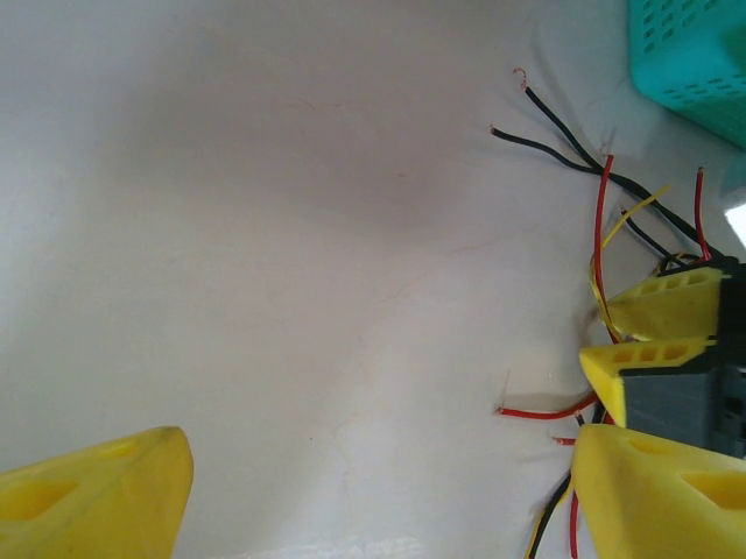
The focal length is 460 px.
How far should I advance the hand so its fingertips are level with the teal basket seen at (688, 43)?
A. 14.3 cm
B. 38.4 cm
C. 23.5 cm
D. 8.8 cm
C
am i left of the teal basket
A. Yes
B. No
A
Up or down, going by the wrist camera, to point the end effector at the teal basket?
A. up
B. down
A
